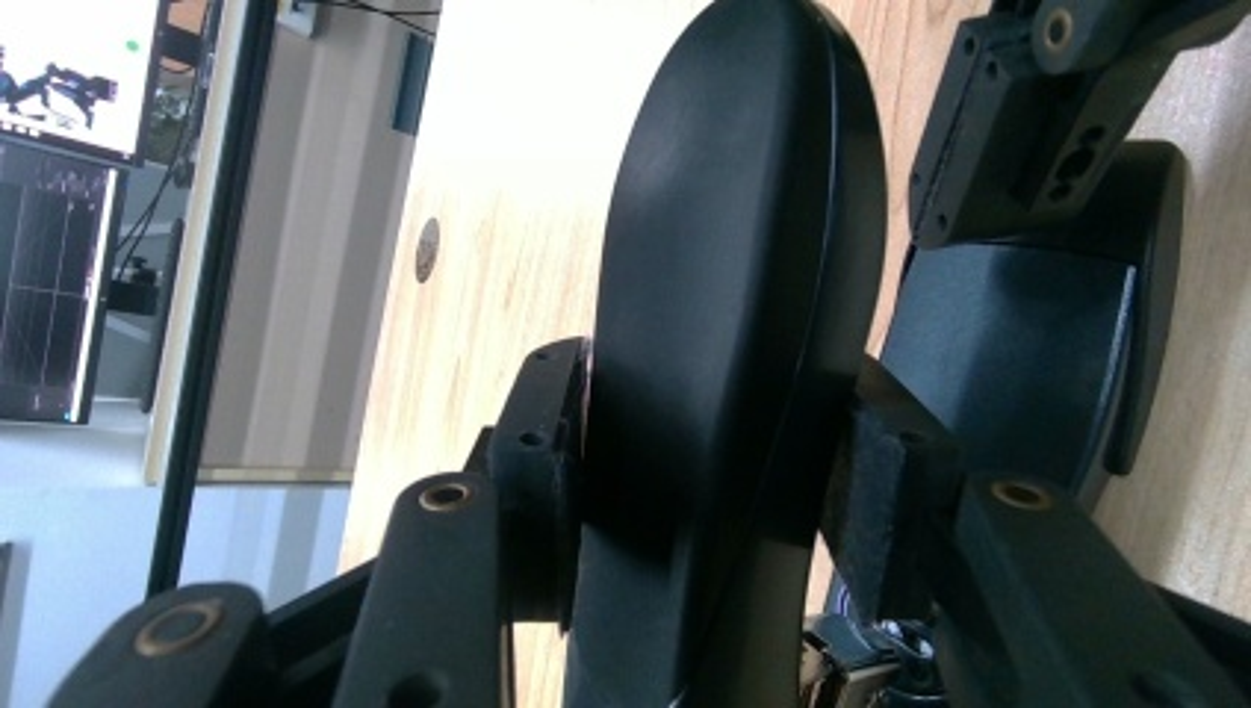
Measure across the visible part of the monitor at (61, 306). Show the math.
Actual span ≈ 61.0 cm
Endpoints: (61, 154), (61, 420)
Apparent span = 420 − 154 = 266 px
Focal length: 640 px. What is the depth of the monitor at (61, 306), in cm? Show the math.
Depth = focal length × actual span ÷ apparent span = 640 × 61.0 ÷ 266 = 146.8 cm
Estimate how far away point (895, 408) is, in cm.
7.7
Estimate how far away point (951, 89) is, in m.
0.104
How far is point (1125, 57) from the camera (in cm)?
8.2
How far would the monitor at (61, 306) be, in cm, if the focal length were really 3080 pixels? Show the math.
Depth = focal length × actual span ÷ apparent span = 3080 × 61.0 ÷ 266 = 706.3 cm
